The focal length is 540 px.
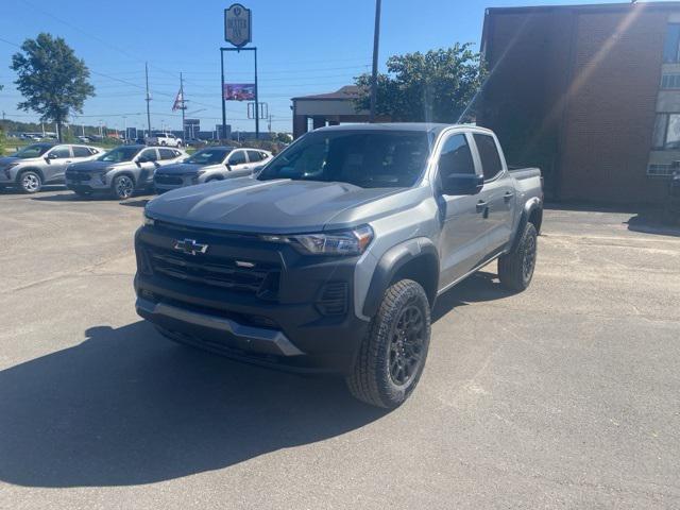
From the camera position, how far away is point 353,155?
464 centimetres

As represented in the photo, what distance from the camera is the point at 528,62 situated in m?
20.9

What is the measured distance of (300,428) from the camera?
338 cm

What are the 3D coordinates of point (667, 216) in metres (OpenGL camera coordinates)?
(8.45, 1.00, -13.80)

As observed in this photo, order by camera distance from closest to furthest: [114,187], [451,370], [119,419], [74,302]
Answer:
[119,419], [451,370], [74,302], [114,187]

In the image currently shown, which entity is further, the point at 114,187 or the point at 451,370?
the point at 114,187

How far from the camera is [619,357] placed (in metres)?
4.59

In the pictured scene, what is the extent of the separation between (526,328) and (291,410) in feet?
9.04

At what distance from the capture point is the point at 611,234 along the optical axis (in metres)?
11.9

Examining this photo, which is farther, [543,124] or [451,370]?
[543,124]

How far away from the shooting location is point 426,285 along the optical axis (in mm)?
4020

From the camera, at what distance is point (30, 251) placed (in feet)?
27.3

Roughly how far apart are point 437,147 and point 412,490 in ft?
8.80

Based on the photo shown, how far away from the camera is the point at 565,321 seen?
18.2 ft

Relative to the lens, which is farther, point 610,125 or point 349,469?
point 610,125

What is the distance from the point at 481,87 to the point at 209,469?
64.7 ft

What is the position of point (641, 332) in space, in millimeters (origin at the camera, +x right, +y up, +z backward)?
(2957, -756, -5258)

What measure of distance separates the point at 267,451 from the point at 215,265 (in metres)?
1.14

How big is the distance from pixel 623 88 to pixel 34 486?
70.4 ft

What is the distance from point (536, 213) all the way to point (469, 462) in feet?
14.9

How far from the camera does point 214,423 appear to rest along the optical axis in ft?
11.2

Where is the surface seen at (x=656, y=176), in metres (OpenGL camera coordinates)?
(11.58, 2.86, -19.62)

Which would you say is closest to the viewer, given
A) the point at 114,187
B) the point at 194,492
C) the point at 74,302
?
the point at 194,492
